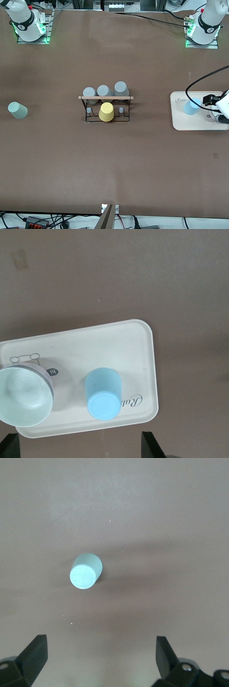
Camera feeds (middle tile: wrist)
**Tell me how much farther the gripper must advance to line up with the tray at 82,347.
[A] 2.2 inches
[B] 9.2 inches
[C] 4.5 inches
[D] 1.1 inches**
B

